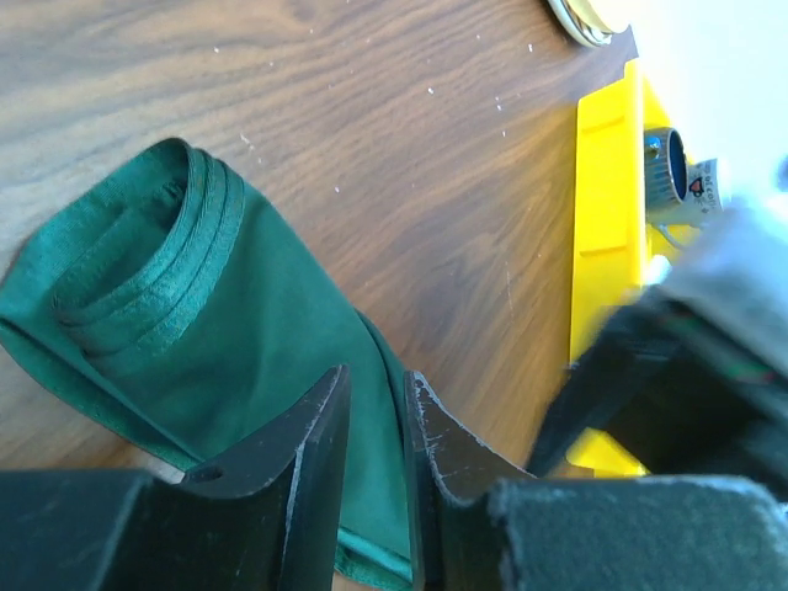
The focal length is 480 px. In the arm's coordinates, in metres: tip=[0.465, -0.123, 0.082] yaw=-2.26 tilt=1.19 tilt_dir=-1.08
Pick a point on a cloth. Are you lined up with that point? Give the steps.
Cloth: pixel (165, 304)
Spot straight below the gripper: (275, 380)
Error right in the image ≈ -0.045 m
Error up in the image ≈ 0.025 m
Image right, in the arm's axes = (cos(yaw), sin(yaw)) = (cos(-2.26), sin(-2.26)) = (-0.636, -0.772)
Image up, in the arm's axes = (-sin(yaw), cos(yaw)) = (0.772, -0.636)
Move = error right × image right + error up × image up = -0.045 × (-0.636, -0.772) + 0.025 × (0.772, -0.636) = (0.048, 0.019) m
Target = tip + move = (0.465, -0.123) + (0.048, 0.019) = (0.513, -0.104) m
Distance to move = √(0.048² + 0.019²) = 0.052 m
Lined up (within 0.02 m)? 0.052 ≥ 0.02, so no
